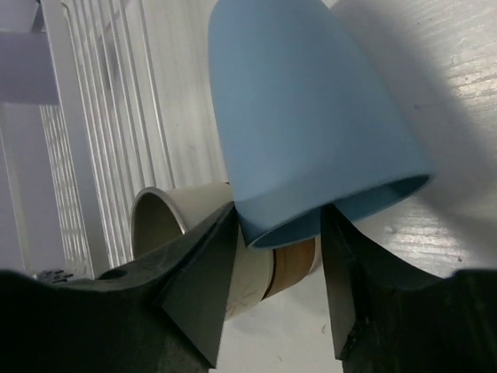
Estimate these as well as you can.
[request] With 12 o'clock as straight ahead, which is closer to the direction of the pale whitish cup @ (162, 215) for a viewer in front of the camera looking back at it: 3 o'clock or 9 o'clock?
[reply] 3 o'clock
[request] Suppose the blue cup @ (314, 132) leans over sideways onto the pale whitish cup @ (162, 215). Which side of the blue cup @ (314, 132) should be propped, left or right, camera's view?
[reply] left
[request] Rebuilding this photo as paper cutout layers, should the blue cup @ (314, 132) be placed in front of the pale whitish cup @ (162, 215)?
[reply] yes
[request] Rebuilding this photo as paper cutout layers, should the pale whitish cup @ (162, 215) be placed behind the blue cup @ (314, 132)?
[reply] yes
